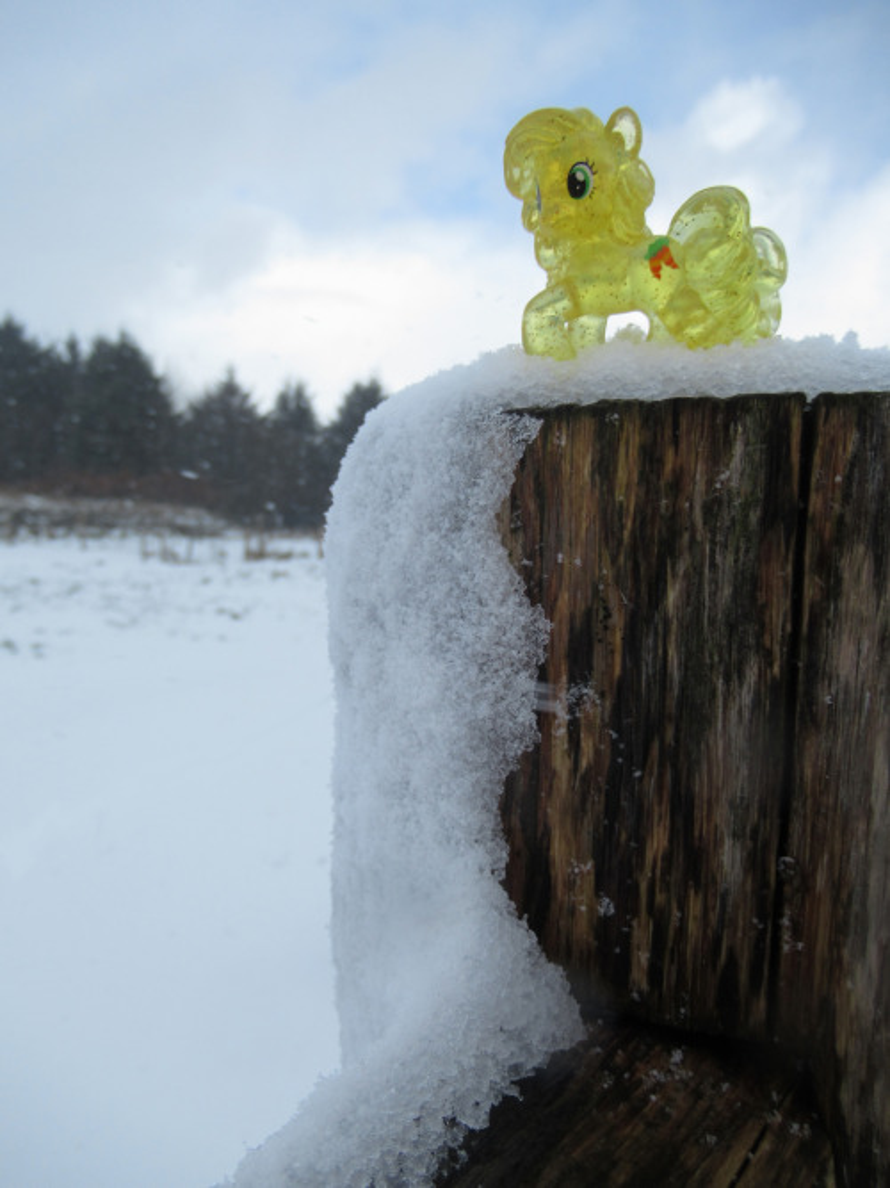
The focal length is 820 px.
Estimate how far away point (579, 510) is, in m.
0.107
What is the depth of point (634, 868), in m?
0.109
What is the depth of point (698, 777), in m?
0.105
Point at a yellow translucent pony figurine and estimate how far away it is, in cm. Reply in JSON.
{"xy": [622, 250], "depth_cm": 13.1}
